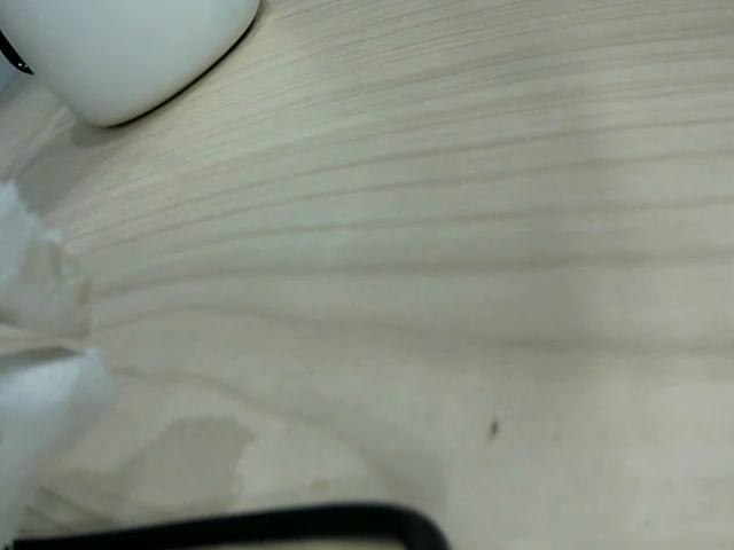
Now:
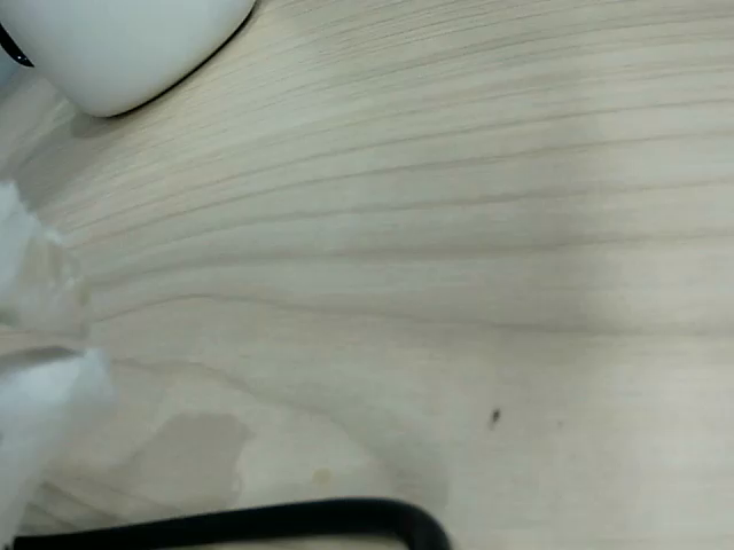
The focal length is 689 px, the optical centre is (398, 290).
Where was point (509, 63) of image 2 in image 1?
[511, 80]
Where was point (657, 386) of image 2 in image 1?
[654, 401]
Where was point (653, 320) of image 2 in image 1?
[650, 335]
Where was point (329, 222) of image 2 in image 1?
[330, 236]
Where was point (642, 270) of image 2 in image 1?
[641, 287]
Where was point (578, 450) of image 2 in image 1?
[576, 463]
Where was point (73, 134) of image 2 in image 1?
[74, 143]
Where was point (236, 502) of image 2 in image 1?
[235, 511]
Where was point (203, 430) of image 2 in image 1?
[202, 439]
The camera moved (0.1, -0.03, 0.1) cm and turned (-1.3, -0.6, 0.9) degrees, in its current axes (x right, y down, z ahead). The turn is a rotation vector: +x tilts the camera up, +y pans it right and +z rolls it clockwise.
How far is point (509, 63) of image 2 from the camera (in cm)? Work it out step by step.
In image 1: (511, 80)
Lens distortion: too large to triangulate
Depth ≈ 11.5 cm
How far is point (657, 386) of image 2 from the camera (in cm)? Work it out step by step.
In image 1: (654, 401)
Lens distortion: too large to triangulate
Depth ≈ 6.7 cm
